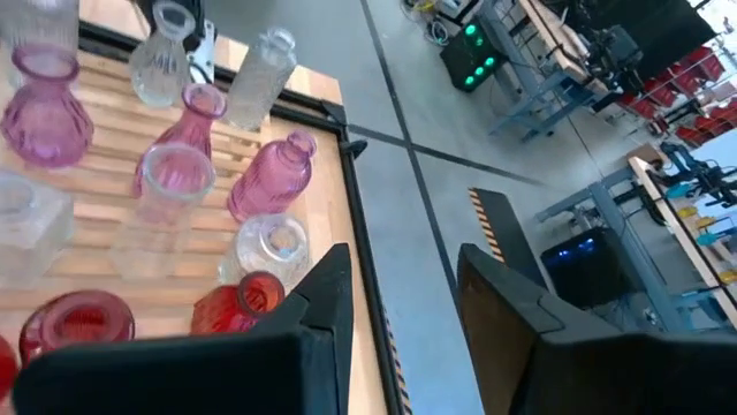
Direction to move the gripper sideways, toward the small vase located at (x=203, y=98): left.
the on-screen vertical direction for getting the red vase located at (x=249, y=295) to the pink vase located at (x=274, y=179) is up
to line up with the gripper, the red vase located at (x=249, y=295) should go in the frame to the right.
The vertical direction in the image that takes the gripper away from the small vase located at (x=203, y=98) is down.
To line the pink vase located at (x=274, y=179) up with the gripper, the robot's other arm would have to move it in this image to the right.
